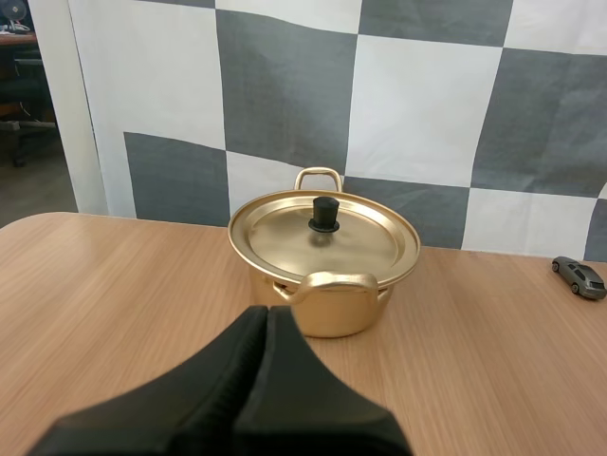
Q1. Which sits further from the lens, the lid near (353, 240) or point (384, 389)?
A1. the lid near (353, 240)

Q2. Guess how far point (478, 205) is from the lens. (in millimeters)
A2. 456 mm

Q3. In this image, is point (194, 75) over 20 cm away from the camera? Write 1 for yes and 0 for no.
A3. 1

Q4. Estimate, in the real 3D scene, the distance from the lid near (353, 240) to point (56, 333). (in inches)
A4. 10.1 in

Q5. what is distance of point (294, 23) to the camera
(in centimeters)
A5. 40.1 cm

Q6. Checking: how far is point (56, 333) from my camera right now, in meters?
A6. 0.298 m

